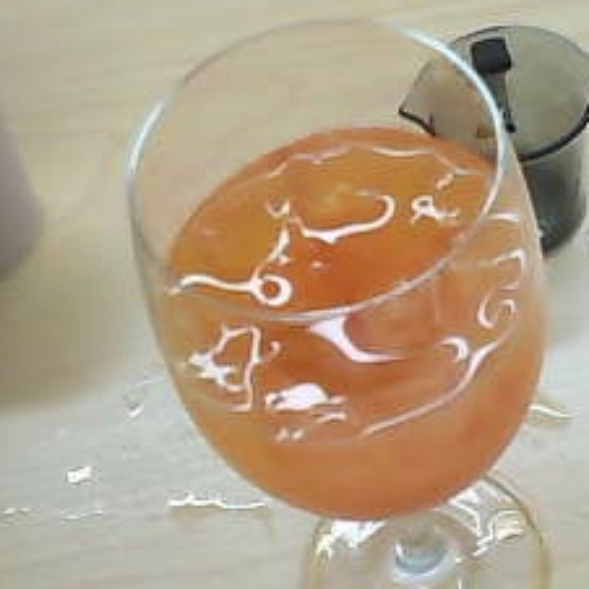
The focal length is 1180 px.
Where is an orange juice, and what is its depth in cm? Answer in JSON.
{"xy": [347, 314], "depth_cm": 19.6}
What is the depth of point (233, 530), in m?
0.385
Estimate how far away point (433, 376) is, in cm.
20.8
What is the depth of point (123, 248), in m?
0.451
